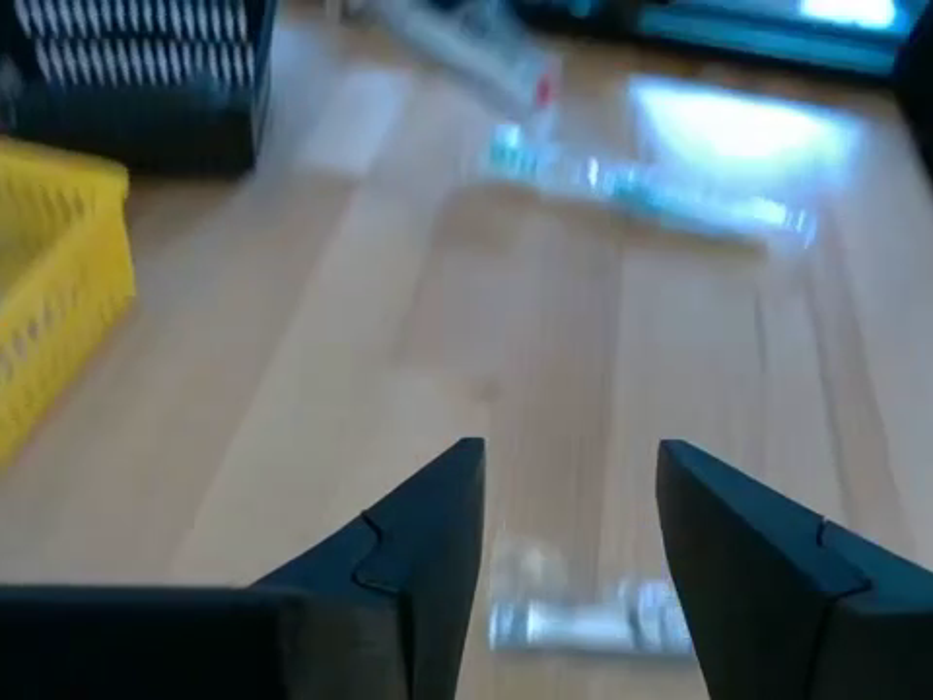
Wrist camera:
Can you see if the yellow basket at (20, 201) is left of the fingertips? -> yes
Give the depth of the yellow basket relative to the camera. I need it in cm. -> 24.8 cm
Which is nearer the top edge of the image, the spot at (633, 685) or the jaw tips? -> the jaw tips
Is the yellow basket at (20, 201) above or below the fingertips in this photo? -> above
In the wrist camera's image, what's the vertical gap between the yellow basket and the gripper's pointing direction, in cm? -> 2.9 cm up
